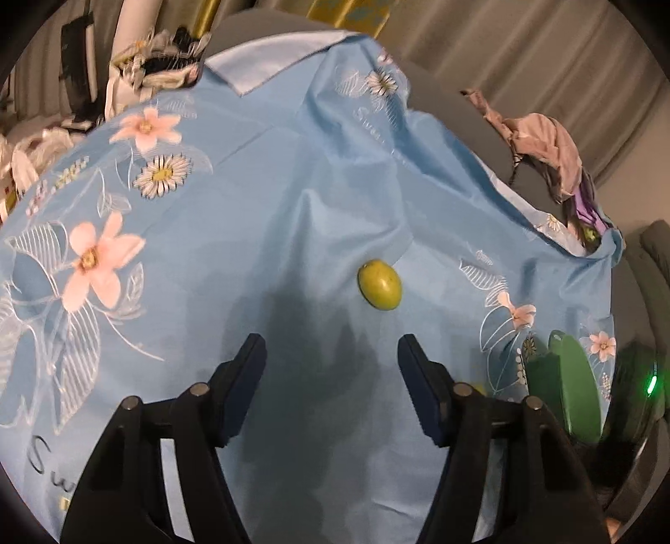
**Can you estimate how far the surface at (147, 127) is from the surface at (325, 119)?
a) 26 centimeters b) 12 centimeters c) 54 centimeters**
a) 26 centimeters

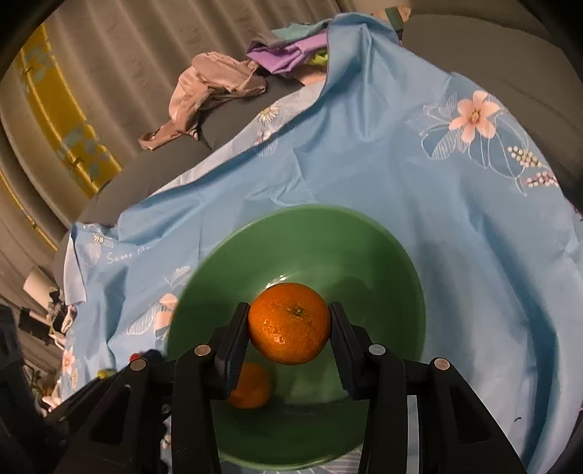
**Can you estimate how far the surface at (337, 126) is from the surface at (192, 291)?
a) 39 centimeters b) 25 centimeters c) 95 centimeters d) 61 centimeters**
a) 39 centimeters

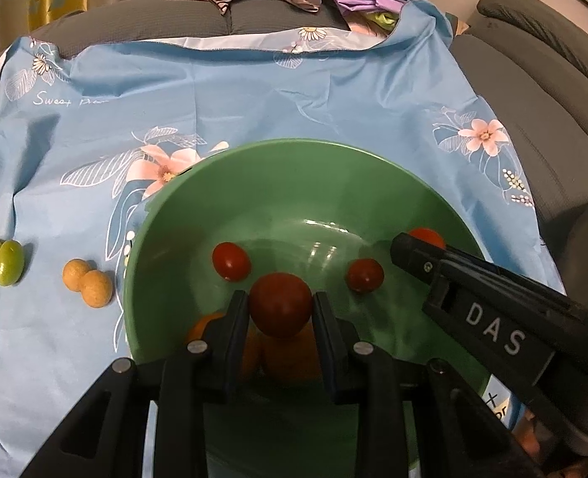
**Can you estimate how far the surface at (495, 230) is from the surface at (174, 295)?
a) 38 centimeters b) 57 centimeters c) 16 centimeters d) 25 centimeters**
a) 38 centimeters

